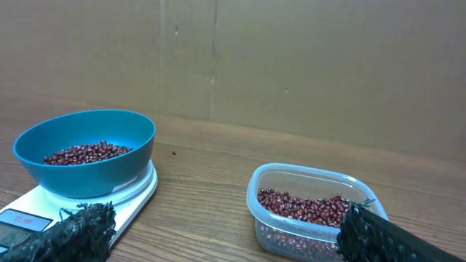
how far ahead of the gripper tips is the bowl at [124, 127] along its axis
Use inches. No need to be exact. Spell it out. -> twelve inches
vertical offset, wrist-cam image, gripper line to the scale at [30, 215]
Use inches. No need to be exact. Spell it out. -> six inches down
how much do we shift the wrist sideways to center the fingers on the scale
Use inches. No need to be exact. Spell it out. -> ten inches left
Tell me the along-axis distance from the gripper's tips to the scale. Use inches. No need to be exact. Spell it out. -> six inches
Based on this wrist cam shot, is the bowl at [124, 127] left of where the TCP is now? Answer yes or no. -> yes
